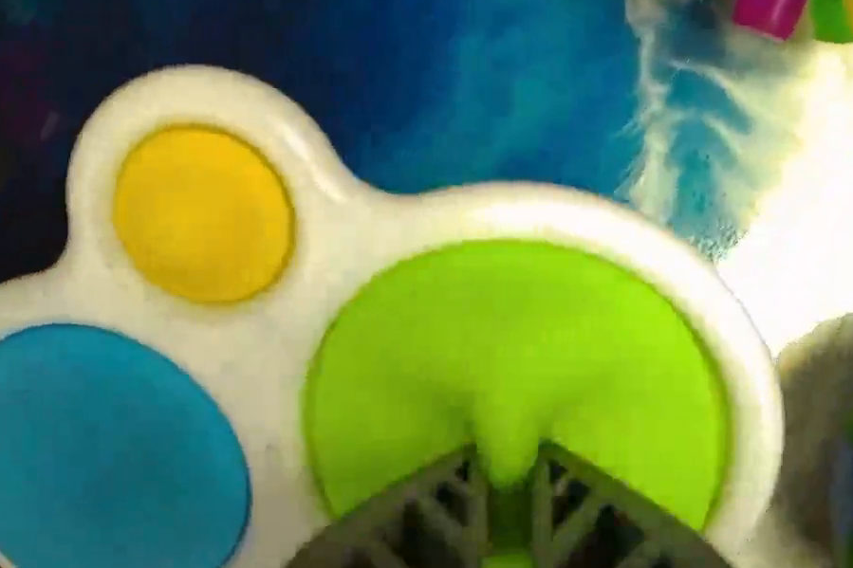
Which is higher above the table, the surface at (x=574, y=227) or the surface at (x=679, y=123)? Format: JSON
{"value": "surface at (x=574, y=227)"}
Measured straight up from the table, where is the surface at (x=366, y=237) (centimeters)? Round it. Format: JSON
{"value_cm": 8}
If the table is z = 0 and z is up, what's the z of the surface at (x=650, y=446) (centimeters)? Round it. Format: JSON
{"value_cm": 7}
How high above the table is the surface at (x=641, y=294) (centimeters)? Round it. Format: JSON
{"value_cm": 8}
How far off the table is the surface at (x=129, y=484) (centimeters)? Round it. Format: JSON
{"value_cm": 7}
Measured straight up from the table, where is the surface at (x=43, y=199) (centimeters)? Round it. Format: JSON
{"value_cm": 0}
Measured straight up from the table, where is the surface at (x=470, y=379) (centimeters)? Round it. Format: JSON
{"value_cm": 8}
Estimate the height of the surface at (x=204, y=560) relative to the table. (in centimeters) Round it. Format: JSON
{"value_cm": 7}
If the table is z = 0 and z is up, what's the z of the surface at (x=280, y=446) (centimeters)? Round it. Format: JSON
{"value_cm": 7}
